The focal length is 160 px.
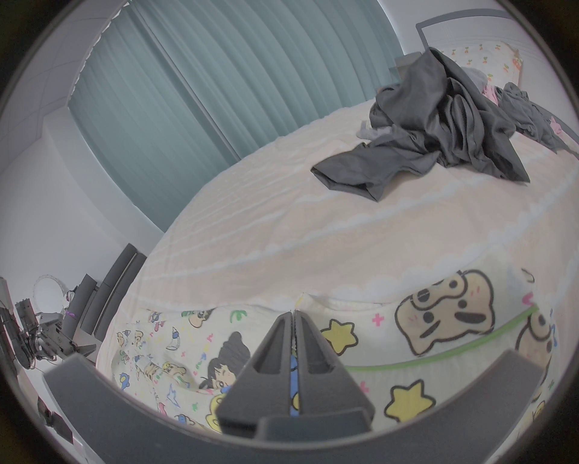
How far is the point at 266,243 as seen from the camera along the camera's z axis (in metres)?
0.21

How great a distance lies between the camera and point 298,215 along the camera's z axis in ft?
0.72

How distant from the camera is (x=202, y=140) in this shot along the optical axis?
3.828 feet

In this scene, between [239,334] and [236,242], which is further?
[236,242]

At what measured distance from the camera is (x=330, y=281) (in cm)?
12.9

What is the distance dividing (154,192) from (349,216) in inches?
87.89

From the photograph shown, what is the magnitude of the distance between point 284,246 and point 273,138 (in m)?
1.27

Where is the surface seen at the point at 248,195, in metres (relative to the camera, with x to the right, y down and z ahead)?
(-0.108, -0.096, 0.397)

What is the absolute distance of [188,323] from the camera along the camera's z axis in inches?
6.13

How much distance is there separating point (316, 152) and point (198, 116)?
1325mm

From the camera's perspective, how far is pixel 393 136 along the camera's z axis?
186 millimetres

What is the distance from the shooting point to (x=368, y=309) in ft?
0.32

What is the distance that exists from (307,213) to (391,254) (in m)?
0.12

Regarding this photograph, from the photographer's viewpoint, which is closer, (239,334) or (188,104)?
(239,334)

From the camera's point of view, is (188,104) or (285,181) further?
(188,104)

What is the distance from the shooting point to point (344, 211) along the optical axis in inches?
7.09

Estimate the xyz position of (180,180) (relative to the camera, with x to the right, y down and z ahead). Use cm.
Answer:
(-118.3, -56.1, 143.8)

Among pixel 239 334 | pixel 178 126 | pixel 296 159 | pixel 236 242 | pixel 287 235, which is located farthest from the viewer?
pixel 178 126

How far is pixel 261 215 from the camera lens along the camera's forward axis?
0.28 m

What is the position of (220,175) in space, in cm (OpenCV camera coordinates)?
(-51.5, -42.8, 107.8)

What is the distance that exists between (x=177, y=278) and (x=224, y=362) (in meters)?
0.26

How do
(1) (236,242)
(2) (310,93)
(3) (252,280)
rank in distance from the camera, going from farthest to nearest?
(2) (310,93) > (1) (236,242) > (3) (252,280)

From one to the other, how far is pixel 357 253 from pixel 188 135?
1659mm
